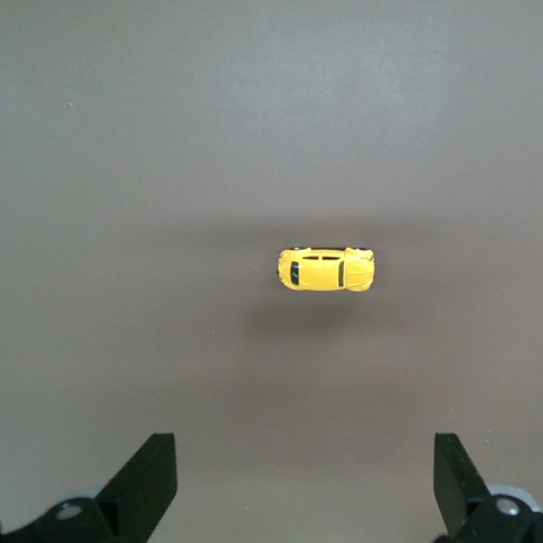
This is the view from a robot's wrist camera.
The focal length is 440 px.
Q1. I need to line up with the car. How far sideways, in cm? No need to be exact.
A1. 2 centimetres to the left

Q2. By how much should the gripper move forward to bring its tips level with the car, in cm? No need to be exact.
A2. 30 centimetres

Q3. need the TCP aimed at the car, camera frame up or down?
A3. up

